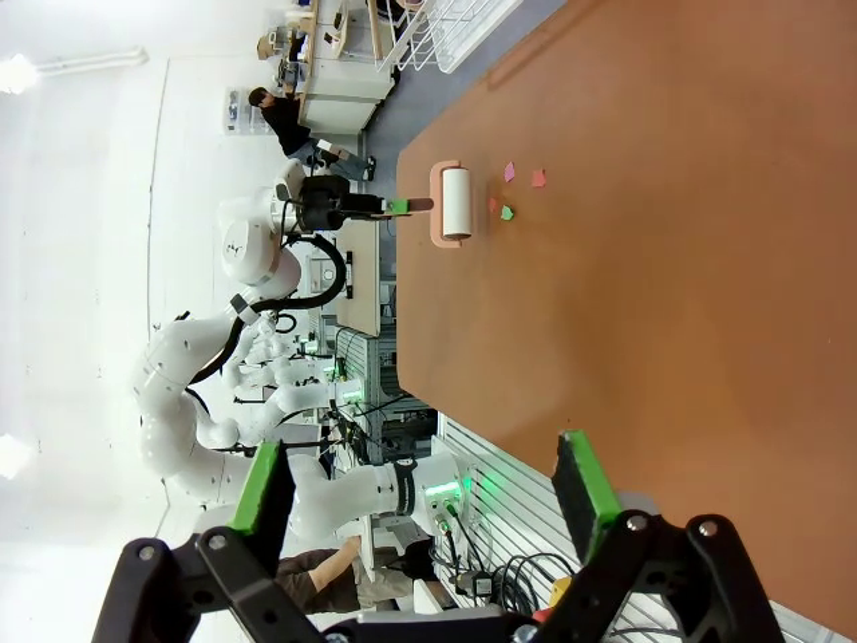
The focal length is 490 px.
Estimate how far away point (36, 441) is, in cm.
354.1
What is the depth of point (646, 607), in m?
0.51
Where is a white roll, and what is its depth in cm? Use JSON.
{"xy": [457, 180], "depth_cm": 72.0}
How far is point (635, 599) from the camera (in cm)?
52.8
